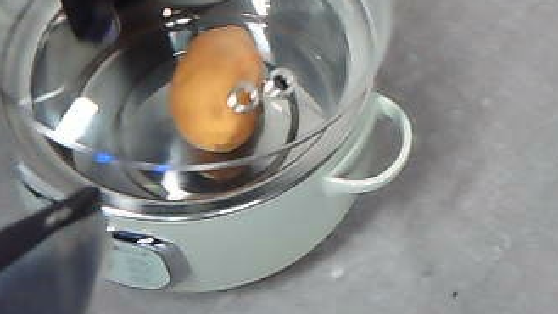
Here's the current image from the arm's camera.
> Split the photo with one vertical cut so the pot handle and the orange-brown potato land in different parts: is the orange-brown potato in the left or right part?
Left.
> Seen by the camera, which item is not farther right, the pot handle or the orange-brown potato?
The orange-brown potato.
